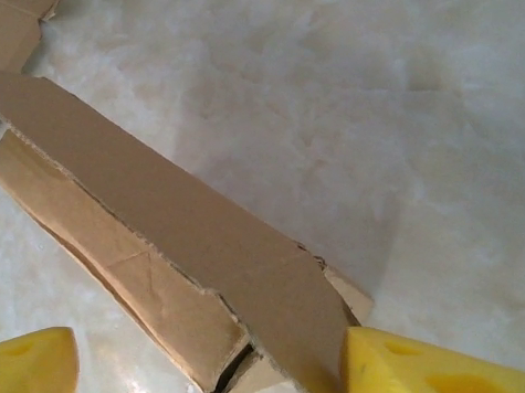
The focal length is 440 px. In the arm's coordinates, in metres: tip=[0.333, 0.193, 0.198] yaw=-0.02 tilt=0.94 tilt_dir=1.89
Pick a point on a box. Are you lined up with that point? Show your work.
Box: pixel (151, 237)
Going straight down, the gripper lands at: (258, 355)
Error right in the image ≈ -0.015 m
Error up in the image ≈ 0.026 m
Image right, in the arm's axes = (cos(yaw), sin(yaw)) = (cos(-0.02), sin(-0.02)) = (1.000, -0.020)
Image up, in the arm's axes = (-sin(yaw), cos(yaw)) = (0.020, 1.000)
Move = error right × image right + error up × image up = -0.015 × (1.000, -0.020) + 0.026 × (0.020, 1.000) = (-0.014, 0.026) m
Goal = tip + move = (0.333, 0.193) + (-0.014, 0.026) = (0.319, 0.219) m
Length of the move = √((-0.014)² + 0.026²) = 0.030 m
Lined up (within 0.02 m)? 0.030 ≥ 0.02, so no
